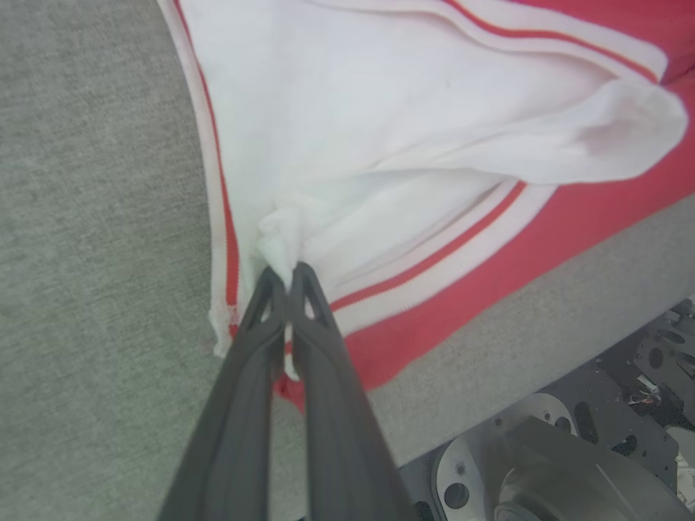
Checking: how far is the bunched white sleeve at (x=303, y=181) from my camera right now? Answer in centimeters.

Close to 11.3 cm.

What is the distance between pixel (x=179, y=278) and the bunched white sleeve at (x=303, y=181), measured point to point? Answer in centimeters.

I'd say 5.0 cm.

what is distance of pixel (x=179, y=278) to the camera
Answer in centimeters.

10.4 cm or so.

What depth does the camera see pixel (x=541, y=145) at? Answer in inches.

5.4 in.

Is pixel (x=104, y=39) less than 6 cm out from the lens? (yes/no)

no

